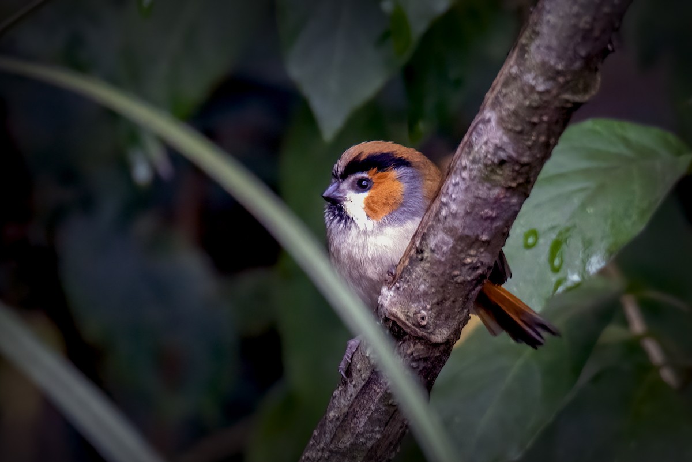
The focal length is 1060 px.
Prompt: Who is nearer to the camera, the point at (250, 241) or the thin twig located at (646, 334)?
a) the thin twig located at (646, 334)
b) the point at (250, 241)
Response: a)

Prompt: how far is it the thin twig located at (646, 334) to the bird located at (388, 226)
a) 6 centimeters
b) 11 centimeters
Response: b)

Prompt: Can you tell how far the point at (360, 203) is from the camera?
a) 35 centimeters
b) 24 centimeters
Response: a)

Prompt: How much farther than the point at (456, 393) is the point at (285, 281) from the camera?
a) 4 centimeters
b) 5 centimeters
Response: b)

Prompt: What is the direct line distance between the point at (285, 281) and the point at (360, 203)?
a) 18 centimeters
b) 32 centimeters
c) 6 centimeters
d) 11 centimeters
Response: c)

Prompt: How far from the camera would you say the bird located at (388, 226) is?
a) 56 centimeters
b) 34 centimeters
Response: b)

